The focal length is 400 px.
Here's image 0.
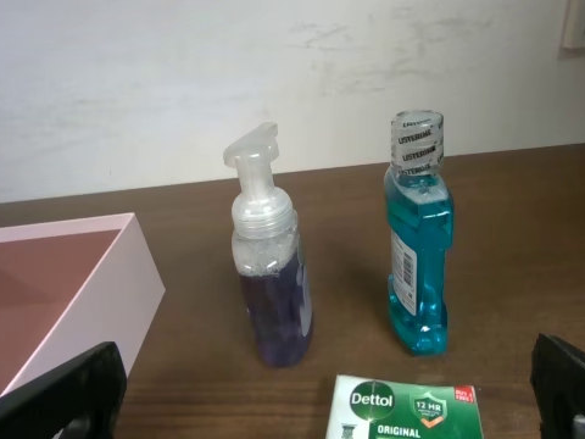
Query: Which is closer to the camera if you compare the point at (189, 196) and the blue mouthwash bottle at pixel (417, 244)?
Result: The blue mouthwash bottle at pixel (417, 244)
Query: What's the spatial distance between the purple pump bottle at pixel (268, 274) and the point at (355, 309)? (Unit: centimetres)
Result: 12.2 cm
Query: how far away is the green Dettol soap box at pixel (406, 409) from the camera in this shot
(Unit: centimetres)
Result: 22.8 cm
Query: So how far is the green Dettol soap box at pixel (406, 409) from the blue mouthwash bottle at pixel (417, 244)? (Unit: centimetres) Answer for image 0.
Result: 9.7 cm
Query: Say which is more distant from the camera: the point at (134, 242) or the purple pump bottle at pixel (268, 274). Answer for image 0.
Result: The point at (134, 242)
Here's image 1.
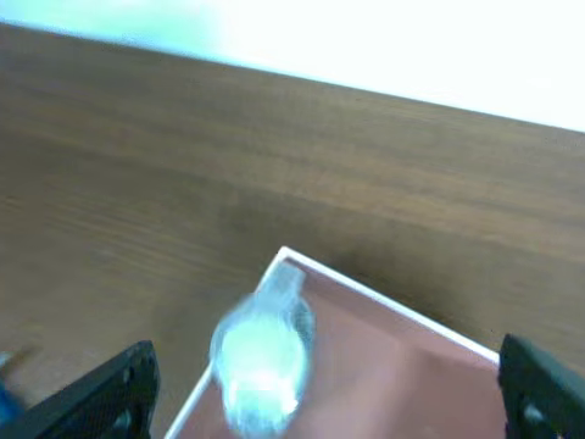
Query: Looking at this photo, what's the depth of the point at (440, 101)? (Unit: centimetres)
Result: 41.9 cm
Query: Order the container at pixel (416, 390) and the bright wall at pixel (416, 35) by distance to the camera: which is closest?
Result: The container
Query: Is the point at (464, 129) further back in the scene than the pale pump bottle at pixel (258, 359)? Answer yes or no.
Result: Yes
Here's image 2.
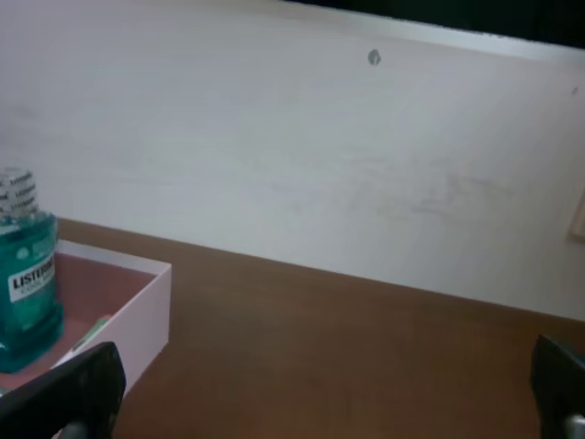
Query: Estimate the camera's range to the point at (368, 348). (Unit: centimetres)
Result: 47.0 cm
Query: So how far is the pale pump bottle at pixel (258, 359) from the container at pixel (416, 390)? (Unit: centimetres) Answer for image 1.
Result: 19.2 cm
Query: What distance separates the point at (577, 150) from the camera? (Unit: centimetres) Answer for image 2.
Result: 52.9 cm
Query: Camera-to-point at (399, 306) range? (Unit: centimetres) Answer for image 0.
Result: 29.5 cm
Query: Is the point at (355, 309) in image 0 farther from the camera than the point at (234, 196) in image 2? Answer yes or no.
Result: No
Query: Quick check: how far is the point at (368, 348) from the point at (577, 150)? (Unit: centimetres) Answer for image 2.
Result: 40.1 cm
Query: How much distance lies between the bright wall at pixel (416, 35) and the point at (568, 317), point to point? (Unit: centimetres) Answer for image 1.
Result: 28.1 cm
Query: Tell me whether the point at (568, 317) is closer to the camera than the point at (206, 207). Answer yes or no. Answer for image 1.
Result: Yes
